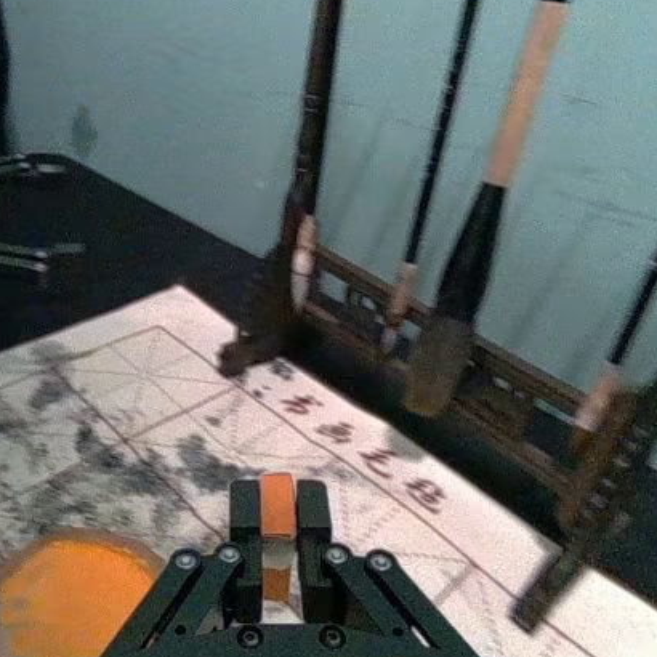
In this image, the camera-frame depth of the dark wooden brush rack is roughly 0.352 m.
